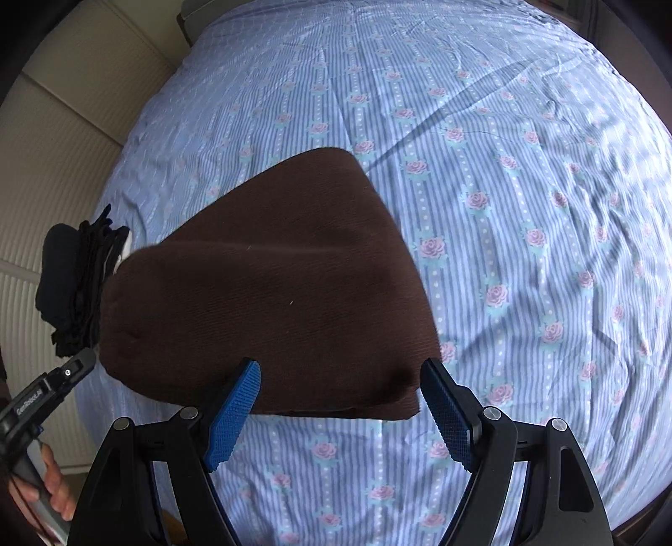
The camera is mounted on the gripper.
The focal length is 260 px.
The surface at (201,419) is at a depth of 67 millimeters.
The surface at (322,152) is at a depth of 184 millimeters.
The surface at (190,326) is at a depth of 136 millimeters.
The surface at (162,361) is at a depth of 136 millimeters.
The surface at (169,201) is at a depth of 337 millimeters.
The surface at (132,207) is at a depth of 384 millimeters.
